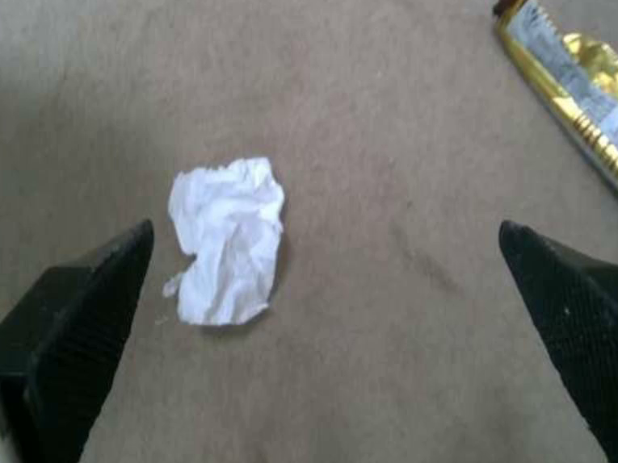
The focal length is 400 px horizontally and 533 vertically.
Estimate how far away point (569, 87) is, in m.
0.309
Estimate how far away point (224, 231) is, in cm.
26.8
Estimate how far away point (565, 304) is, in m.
0.092
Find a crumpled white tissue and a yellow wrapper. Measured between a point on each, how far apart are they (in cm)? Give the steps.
Crumpled white tissue: pixel (228, 240), depth ≈ 26.4 cm
Yellow wrapper: pixel (598, 112), depth ≈ 29.9 cm
Offset across the image ≈ 28.6 cm
Depth offset = 29.9 − 26.4 = 3.5 cm
Total distance = √(offset across the image² + depth offset²) = √(28.6² + 3.5²) = 28.8 cm
